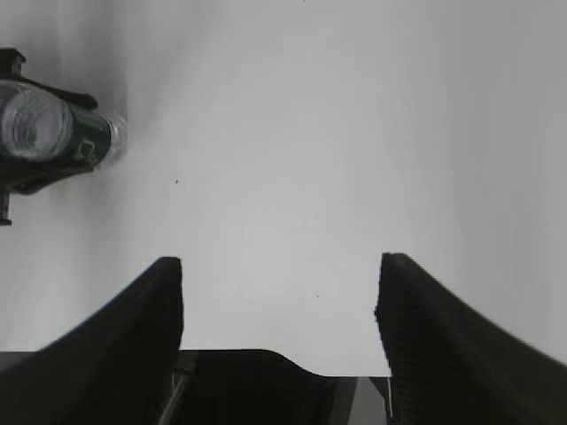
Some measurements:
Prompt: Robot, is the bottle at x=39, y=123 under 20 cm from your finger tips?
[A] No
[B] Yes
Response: A

